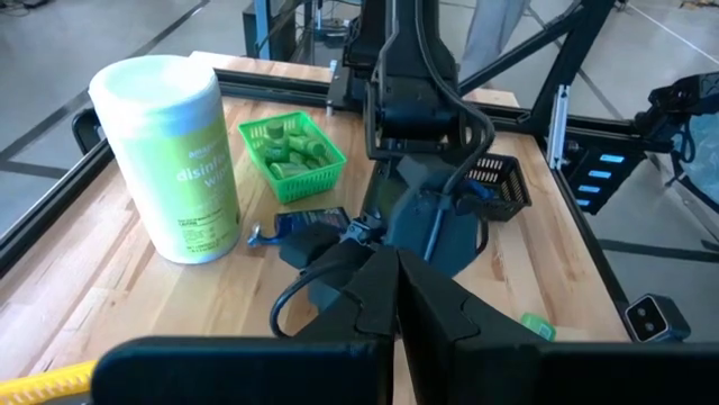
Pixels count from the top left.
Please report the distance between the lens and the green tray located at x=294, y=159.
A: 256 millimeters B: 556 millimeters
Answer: B: 556 millimeters
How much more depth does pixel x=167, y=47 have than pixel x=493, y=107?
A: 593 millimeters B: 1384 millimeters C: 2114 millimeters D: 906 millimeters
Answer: C: 2114 millimeters
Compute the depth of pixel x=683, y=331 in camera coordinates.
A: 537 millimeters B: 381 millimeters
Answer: B: 381 millimeters
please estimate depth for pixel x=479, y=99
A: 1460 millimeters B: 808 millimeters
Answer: B: 808 millimeters
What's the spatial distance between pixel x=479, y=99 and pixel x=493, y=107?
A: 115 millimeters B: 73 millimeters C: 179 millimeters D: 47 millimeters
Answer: D: 47 millimeters
